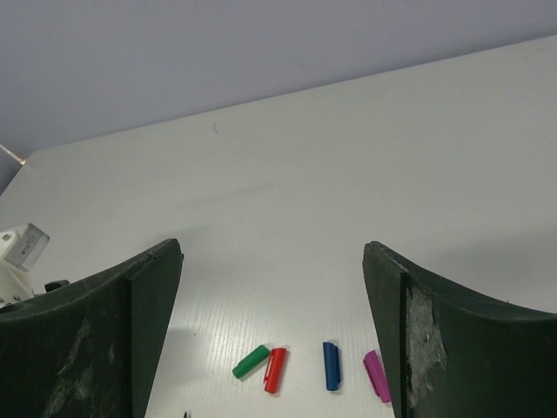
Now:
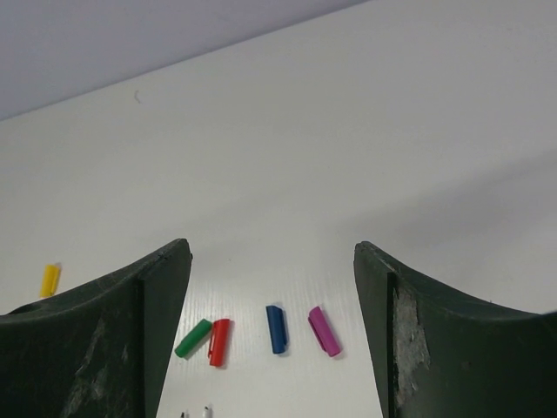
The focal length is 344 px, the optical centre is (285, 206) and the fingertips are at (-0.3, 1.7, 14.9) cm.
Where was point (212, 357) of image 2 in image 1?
[267, 383]
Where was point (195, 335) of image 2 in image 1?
[252, 359]
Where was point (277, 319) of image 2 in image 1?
[332, 356]
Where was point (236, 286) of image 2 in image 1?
[294, 318]
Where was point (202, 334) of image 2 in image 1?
[259, 359]
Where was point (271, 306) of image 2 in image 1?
[328, 342]
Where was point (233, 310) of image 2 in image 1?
[290, 341]
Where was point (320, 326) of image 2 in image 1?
[375, 370]
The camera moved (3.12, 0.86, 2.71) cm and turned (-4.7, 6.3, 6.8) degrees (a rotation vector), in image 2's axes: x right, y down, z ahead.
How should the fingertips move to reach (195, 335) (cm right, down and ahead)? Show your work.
Match in image 1: (252, 359)
Lens distortion: small
Without the rotation = (252, 359) rotated by (4.7, -6.3, -6.8) degrees = (232, 333)
Parallax in x = 232 - 195 = 37 px
Pixels from centre = 232 - 285 = -53 px
Depth = (focal length * move right - pixels from centre * move ahead) / parallax = (344 * 3.12 - (-53) * 2.71) / 37 = (1073.28 - (-143.63)) / 37 = 1216.91 / 37 = 32.9 cm
Right of the camera = (x - centre x) * depth / focal length = (195 - 285) * 32.9 / 344 = -8.6 cm
Down from the camera = (y - centre y) * depth / focal length = (335 - 206) * 32.9 / 344 = 12.3 cm
Offset = (right, down, depth) - fingertips = (-8.6, 12.3, 32.9) - (-0.3, 1.7, 14.9) = (-8.3, 10.6, 18.0) cm
Would closing now pinch that exact spot? no
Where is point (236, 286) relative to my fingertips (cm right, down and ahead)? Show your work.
Match in image 1: (294, 318)
Lens distortion: small
Without the rotation = (294, 318) rotated by (4.7, -6.3, -6.8) degrees = (268, 288)
Parallax in x = 268 - 236 = 32 px
Pixels from centre = 268 - 285 = -17 px
Depth = (focal length * move right - pixels from centre * move ahead) / parallax = (344 * 3.12 - (-17) * 2.71) / 32 = (1073.28 - (-46.07)) / 32 = 1119.35 / 32 = 35.0 cm
Right of the camera = (x - centre x) * depth / focal length = (236 - 285) * 35.0 / 344 = -5.0 cm
Down from the camera = (y - centre y) * depth / focal length = (286 - 206) * 35.0 / 344 = 8.1 cm
Offset = (right, down, depth) - fingertips = (-5.0, 8.1, 35.0) - (-0.3, 1.7, 14.9) = (-4.7, 6.4, 20.1) cm
Would closing now pinch that exact spot? no
